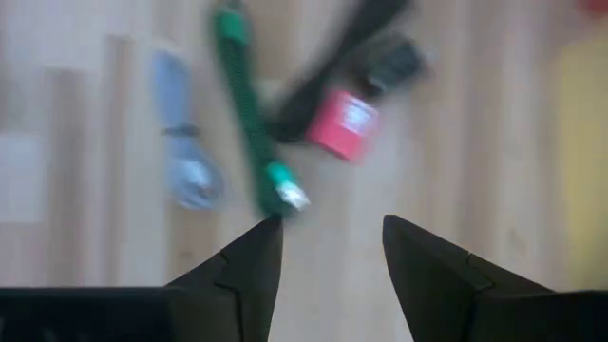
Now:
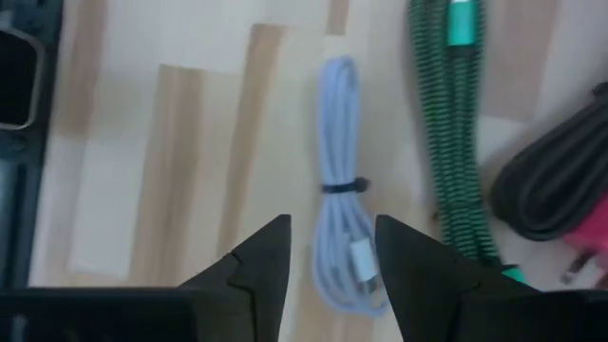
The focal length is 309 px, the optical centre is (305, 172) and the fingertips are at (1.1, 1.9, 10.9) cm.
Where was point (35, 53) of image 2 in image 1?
out of view
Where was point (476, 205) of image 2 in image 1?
[260, 130]
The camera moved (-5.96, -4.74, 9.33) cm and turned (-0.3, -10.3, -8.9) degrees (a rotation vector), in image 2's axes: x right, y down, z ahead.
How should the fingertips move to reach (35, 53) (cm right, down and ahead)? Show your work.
In image 1: out of view, so can't triangulate
Depth ~ 14.6 cm
Right of the camera ~ -12.9 cm
Down from the camera ~ -5.7 cm
Offset = (right, down, depth) - fingertips = (-12.9, -5.7, 14.6) - (1.1, 1.9, 10.9) = (-14.0, -7.6, 3.7) cm
Is that point where the fingertips would close? no
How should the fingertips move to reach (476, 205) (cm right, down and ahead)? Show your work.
In image 1: (260, 130)
Lens distortion: small
Corrected for the turn = (260, 130) rotated by (0.3, 10.3, 8.9) degrees = (323, 127)
Parallax in x = 323 - 476 = -153 px
Pixels from centre = 323 - 305 = 18 px
Depth = (focal length * move right - pixels from centre * move ahead) / parallax = (309 * (-5.96) - 18 * 9.33) / (-153) = (-1841.64 - 167.94) / (-153) = -2009.58 / (-153) = 13.1 cm
Right of the camera = (x - centre x) * depth / focal length = (476 - 305) * 13.1 / 309 = 7.2 cm
Down from the camera = (y - centre y) * depth / focal length = (205 - 172) * 13.1 / 309 = 1.4 cm
Offset = (right, down, depth) - fingertips = (7.2, 1.4, 13.1) - (1.1, 1.9, 10.9) = (6.1, -0.5, 2.2) cm
Is that point where the fingertips would close? no
